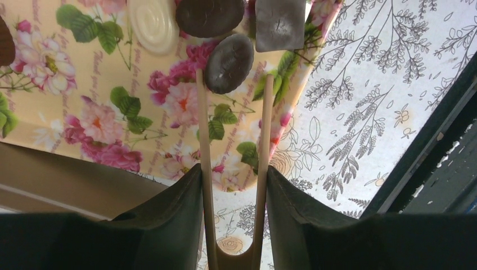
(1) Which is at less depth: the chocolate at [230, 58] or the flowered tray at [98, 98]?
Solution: the chocolate
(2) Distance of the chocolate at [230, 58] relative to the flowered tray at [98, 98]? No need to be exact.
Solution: 10 cm
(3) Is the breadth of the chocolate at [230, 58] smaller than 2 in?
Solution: yes
